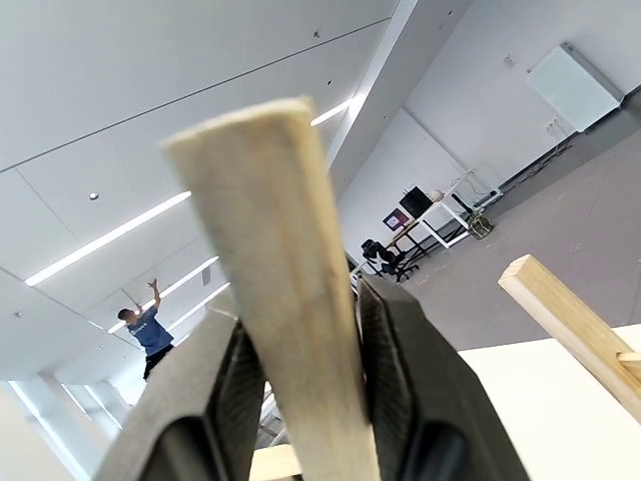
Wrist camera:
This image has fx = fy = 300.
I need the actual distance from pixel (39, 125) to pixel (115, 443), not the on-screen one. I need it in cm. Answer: 227.3 centimeters
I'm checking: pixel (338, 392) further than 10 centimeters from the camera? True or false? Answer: false
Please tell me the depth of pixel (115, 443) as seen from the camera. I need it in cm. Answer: 5.1 centimeters
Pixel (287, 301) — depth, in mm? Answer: 66 millimeters
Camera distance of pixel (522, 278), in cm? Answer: 24.2 centimeters
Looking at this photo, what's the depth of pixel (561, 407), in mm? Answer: 391 millimeters
